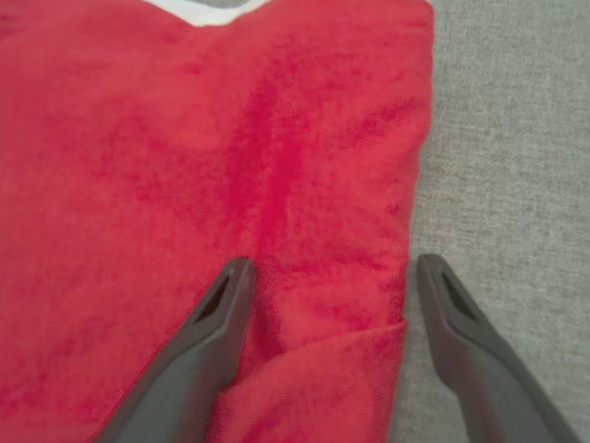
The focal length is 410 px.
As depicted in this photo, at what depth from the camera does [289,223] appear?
0.344 feet

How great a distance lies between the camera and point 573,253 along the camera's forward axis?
0.100 metres

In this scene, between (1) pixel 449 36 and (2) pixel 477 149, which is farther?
(1) pixel 449 36

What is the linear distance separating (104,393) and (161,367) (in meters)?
0.029

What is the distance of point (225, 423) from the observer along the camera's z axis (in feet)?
0.265

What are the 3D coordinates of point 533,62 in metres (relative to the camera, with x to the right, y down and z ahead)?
(0.082, -0.055, 0.136)

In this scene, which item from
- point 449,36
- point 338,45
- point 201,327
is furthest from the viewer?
point 449,36

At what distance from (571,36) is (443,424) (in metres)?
0.141

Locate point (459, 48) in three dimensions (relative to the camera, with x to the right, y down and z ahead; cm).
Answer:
(5.9, -6.2, 14.4)

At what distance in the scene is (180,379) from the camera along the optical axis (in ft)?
0.238

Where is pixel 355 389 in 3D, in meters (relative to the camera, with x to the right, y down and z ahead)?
(0.013, 0.035, 0.083)

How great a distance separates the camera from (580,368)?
3.42 inches

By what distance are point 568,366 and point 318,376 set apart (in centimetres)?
5.7

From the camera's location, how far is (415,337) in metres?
0.096

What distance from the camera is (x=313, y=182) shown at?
105 mm

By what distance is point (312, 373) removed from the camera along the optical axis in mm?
84

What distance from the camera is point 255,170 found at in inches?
4.38

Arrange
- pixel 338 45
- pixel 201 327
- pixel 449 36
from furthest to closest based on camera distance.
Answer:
1. pixel 449 36
2. pixel 338 45
3. pixel 201 327

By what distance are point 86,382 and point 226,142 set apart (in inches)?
2.65

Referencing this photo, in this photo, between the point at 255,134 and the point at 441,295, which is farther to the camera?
the point at 255,134

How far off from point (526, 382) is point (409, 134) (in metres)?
0.064

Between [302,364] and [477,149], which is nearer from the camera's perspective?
[302,364]

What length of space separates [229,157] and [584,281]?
9.6 centimetres
